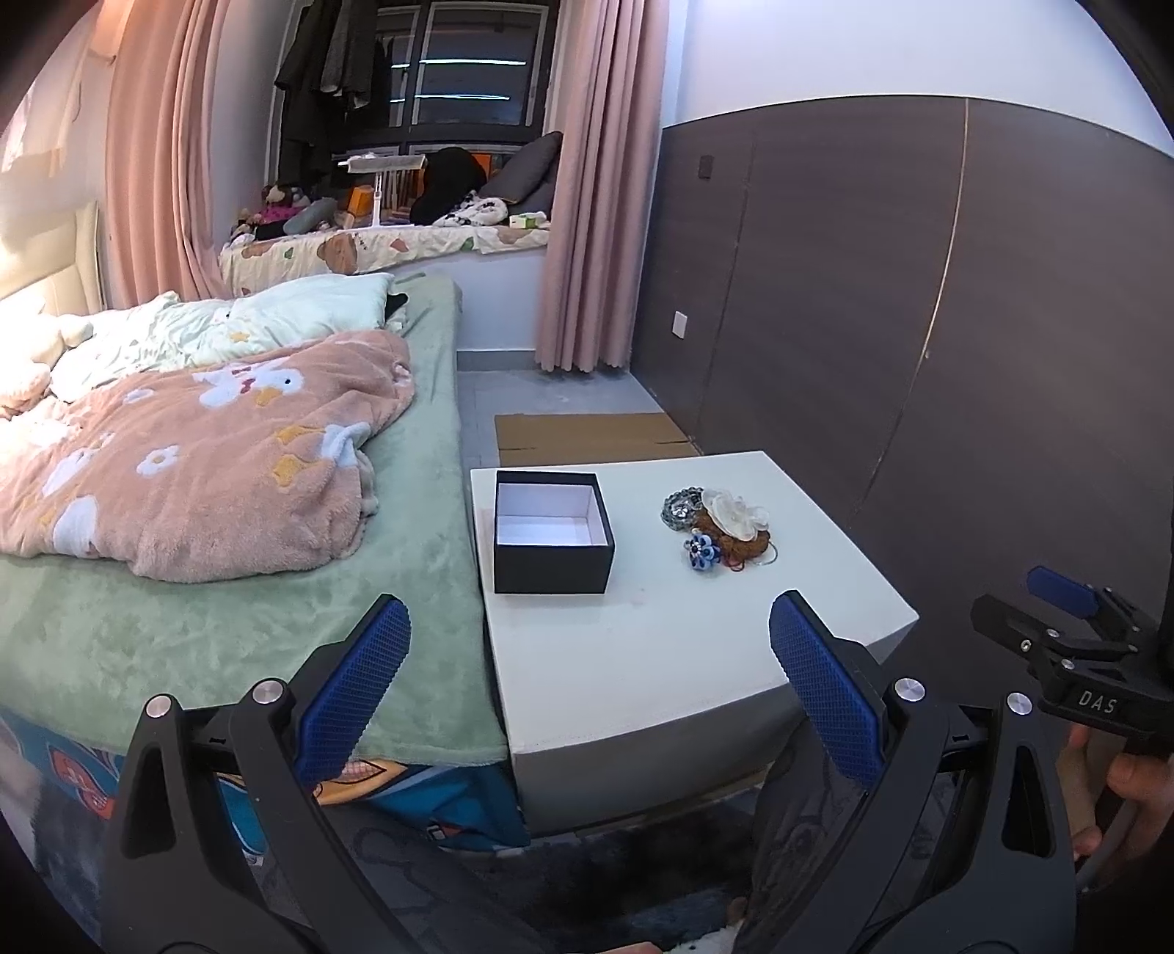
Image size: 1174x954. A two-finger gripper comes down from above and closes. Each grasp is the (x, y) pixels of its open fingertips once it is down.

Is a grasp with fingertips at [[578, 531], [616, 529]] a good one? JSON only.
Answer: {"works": true}

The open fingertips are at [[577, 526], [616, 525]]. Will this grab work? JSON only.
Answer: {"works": true}

